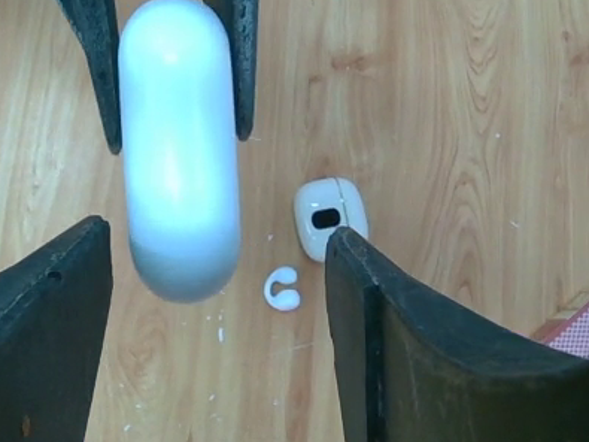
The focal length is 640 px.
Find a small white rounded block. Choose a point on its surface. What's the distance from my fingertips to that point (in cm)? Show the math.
Where the fingertips would meet: at (217, 237), depth ≈ 14.9 cm
Small white rounded block: at (181, 169), depth ≈ 13.0 cm
Forward = object depth - fingertip depth = 13.0 - 14.9 = -1.9 cm
Right of the fingertips ≈ -0.7 cm
Down from the fingertips ≈ -1.6 cm
Straight-line distance = √(forward² + right² + down²) = √((-1.9)² + (-0.7)² + (-1.6)²) = 2.6 cm
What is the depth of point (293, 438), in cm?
40.1
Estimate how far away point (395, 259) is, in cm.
43.5
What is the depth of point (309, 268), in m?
0.426
